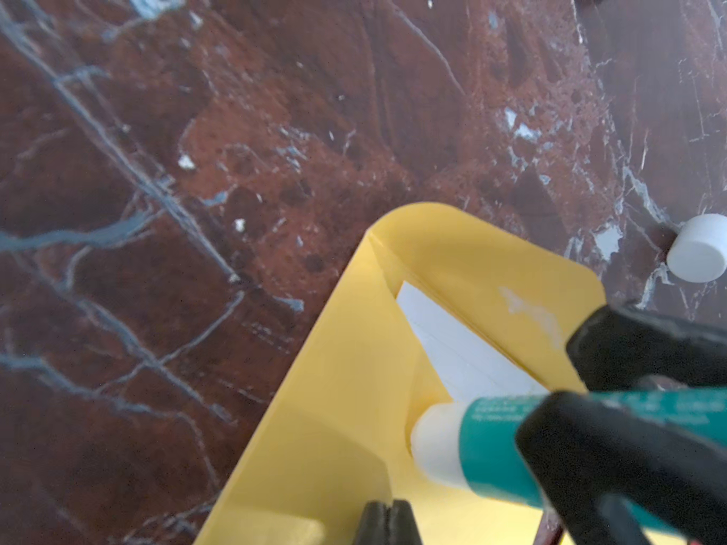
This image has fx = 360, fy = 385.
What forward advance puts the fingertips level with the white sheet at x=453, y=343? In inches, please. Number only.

1.4

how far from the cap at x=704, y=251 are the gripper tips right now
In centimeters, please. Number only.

18.4

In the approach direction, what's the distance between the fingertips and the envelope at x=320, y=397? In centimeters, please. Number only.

1.0

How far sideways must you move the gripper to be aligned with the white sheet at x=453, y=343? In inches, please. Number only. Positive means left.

-0.8

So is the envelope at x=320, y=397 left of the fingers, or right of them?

left

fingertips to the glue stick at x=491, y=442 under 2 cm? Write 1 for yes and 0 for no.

0

